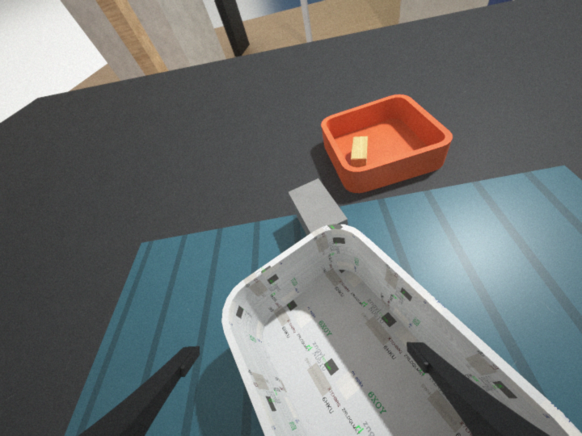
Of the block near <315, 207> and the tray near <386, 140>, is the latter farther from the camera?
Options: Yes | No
Yes
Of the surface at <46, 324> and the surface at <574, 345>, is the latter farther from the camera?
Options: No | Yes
No
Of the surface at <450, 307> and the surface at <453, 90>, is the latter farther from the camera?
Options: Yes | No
Yes
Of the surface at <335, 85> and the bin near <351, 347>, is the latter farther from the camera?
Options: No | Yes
No
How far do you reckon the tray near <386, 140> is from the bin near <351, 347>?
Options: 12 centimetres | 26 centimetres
26 centimetres
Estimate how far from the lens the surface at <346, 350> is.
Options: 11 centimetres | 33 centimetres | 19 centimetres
19 centimetres
